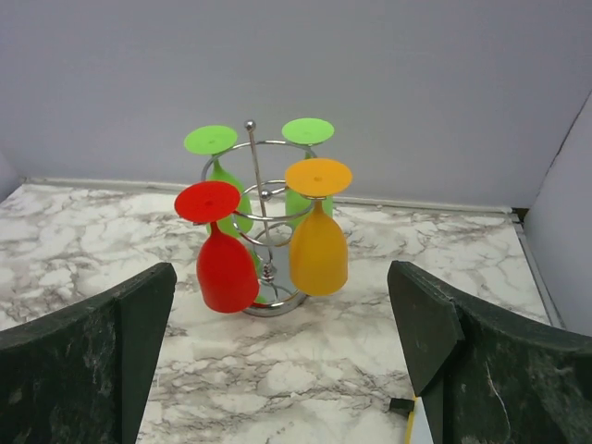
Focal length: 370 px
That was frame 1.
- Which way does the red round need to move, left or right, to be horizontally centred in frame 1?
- right
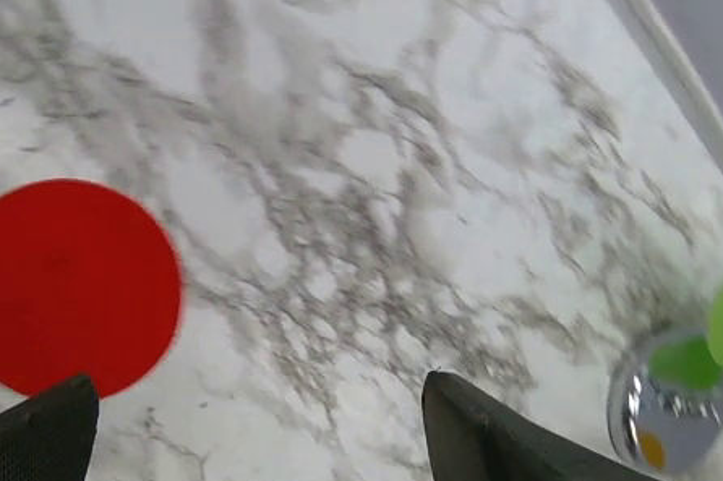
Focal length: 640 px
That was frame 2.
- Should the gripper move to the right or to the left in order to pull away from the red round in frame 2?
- right
